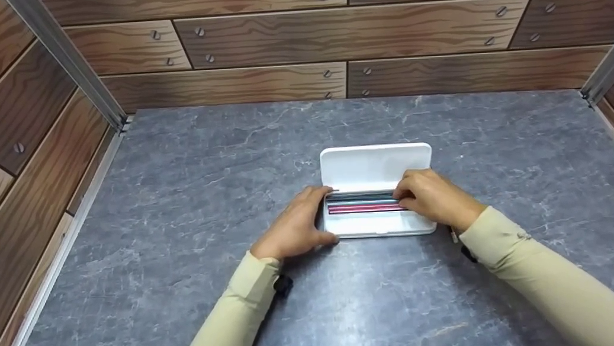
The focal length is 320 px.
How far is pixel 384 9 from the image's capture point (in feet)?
2.018

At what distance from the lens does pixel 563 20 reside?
0.624 m

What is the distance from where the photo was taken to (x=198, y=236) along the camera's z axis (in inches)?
24.53

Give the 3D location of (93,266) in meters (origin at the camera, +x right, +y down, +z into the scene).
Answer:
(-0.390, 0.171, 0.611)

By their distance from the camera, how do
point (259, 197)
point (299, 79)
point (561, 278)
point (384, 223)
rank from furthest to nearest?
point (299, 79), point (259, 197), point (384, 223), point (561, 278)

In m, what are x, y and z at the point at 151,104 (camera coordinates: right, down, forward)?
(-0.397, -0.177, 0.827)

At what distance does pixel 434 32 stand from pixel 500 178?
0.328m

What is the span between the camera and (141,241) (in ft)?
2.061

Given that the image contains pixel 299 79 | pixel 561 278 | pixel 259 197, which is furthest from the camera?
pixel 299 79

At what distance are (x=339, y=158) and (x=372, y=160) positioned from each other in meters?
0.063

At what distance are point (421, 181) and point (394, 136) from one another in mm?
215

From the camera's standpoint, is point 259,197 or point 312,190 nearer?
point 312,190

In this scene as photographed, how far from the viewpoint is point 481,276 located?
0.535 m

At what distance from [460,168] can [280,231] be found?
0.400m

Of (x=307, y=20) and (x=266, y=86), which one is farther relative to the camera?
(x=266, y=86)

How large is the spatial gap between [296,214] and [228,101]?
0.419 m

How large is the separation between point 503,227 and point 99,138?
2.893 feet

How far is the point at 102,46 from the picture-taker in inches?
27.32

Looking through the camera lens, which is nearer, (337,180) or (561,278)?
(561,278)

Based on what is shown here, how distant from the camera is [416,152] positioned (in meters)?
0.582

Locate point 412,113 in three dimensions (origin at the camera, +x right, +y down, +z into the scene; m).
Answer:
(0.249, -0.141, 0.746)

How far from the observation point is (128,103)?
0.828 metres

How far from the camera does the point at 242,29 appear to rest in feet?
2.138
